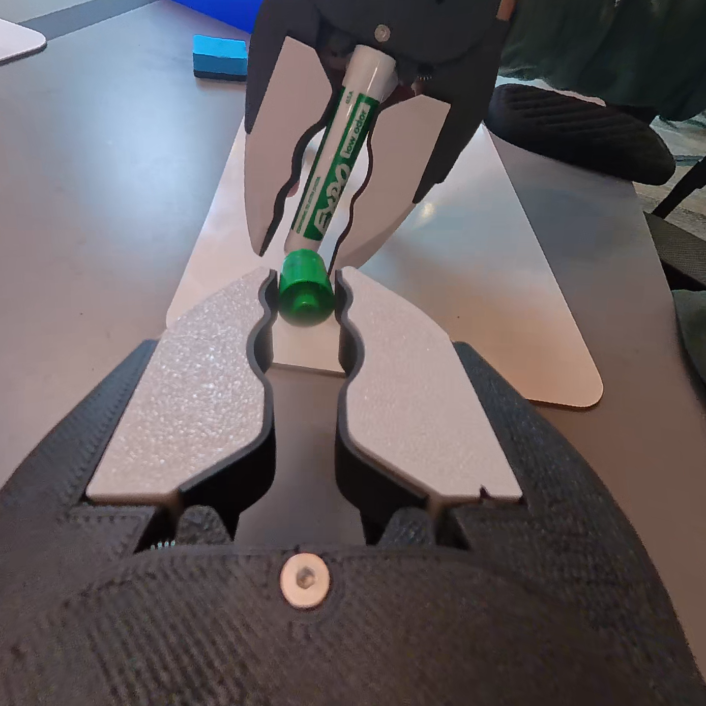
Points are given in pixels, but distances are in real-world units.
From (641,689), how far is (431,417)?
0.04m

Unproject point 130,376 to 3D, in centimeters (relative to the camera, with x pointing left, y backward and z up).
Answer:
(4.6, -8.1, -0.4)

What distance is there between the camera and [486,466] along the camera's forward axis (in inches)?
2.91

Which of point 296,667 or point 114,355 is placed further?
point 114,355

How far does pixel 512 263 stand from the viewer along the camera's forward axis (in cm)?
28.2

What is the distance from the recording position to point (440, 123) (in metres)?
0.16

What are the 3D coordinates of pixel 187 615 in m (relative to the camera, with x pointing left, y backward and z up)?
(0.019, -0.049, -0.029)

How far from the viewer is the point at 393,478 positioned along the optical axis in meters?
0.07

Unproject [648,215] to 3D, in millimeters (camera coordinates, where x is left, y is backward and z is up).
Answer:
(-342, -507, 167)

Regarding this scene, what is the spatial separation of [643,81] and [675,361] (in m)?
0.17

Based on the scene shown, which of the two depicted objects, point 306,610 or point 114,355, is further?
point 114,355

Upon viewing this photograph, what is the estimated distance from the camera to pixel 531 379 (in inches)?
9.02

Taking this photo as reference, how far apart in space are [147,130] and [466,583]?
344 millimetres

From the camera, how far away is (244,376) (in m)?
0.08

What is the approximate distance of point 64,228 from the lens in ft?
0.68

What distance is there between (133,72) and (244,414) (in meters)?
0.41

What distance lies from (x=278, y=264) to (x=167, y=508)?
0.19 metres

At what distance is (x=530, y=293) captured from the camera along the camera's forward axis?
0.27 meters

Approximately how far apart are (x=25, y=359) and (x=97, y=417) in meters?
0.14

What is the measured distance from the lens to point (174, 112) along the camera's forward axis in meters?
0.30
